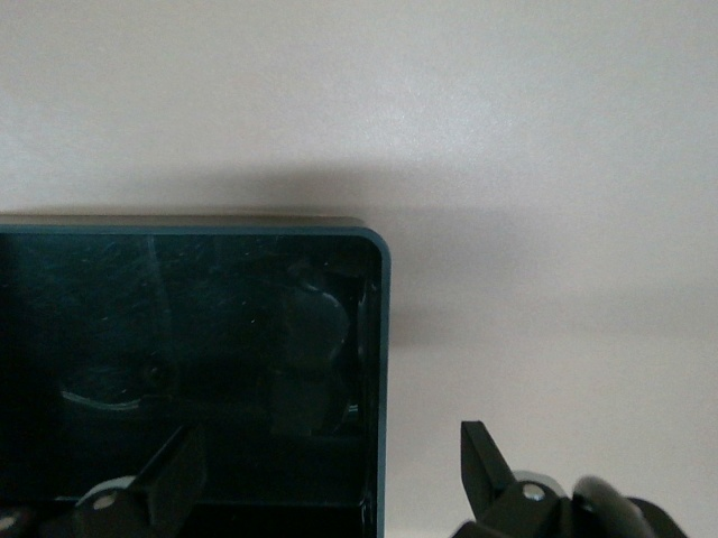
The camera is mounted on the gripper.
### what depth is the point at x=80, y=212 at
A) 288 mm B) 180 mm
A) 288 mm

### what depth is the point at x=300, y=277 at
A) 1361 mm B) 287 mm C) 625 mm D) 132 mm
B) 287 mm

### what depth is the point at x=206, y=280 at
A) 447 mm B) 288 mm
B) 288 mm

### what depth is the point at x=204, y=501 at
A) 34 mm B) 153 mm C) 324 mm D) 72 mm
C) 324 mm

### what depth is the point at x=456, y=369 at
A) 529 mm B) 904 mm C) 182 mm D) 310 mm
D) 310 mm

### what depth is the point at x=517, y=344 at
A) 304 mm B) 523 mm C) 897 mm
A) 304 mm

